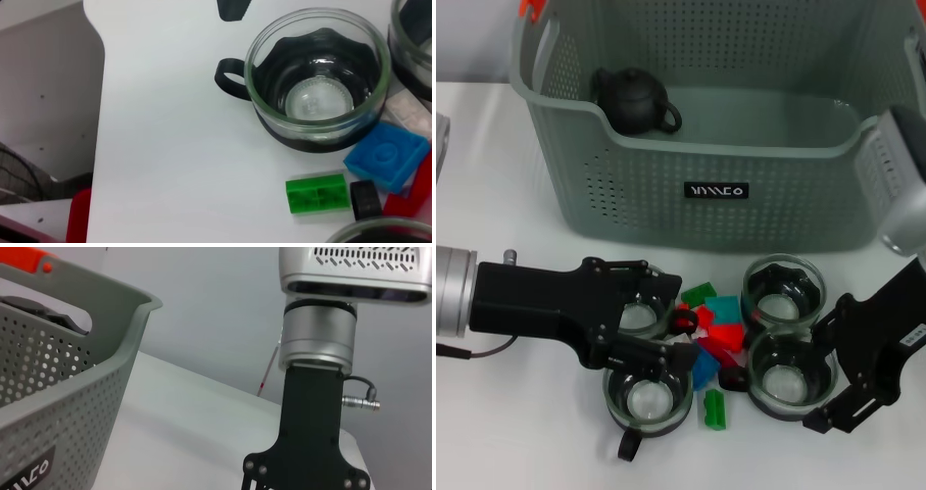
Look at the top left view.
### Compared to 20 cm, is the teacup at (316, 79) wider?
no

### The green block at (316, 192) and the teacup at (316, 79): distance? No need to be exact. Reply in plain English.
Straight-line distance, the green block at (316, 192) to the teacup at (316, 79): 8 cm.

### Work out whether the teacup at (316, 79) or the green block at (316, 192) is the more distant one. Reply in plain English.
Between the teacup at (316, 79) and the green block at (316, 192), the greater distance from the camera belongs to the teacup.

